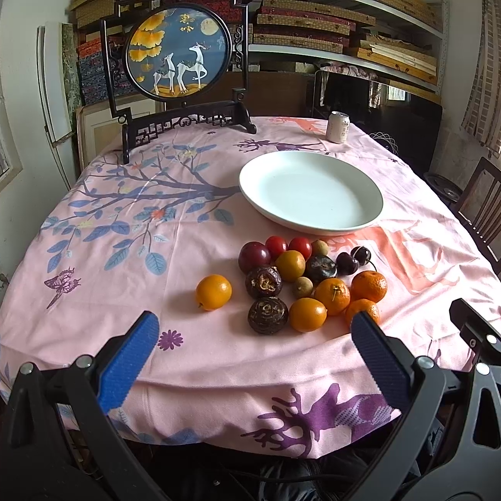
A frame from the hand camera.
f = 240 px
If you push the drink can at x=338, y=122 toward the centre of the photo, on which side of it are you, right or left? -> right
To get the dark stand at x=139, y=131 more centred, should the arm rotate the camera a bit right? -> no
Would cropping away the right half of the photo leave the drink can at x=338, y=122 in it? -> no
Reading the image from its top edge downward, does the dark brown wrinkled fruit at x=268, y=315 come before the drink can at x=338, y=122? -> no
Suppose we store range-from-camera for the dark brown wrinkled fruit at x=268, y=315 and the drink can at x=338, y=122. Which gets the maximum of the two ranges, the drink can at x=338, y=122 or the dark brown wrinkled fruit at x=268, y=315? -> the drink can
Cropping slivers off the image's lower edge, which object is lost sooner, the dark brown wrinkled fruit at x=268, y=315 or the drink can at x=338, y=122? -> the dark brown wrinkled fruit
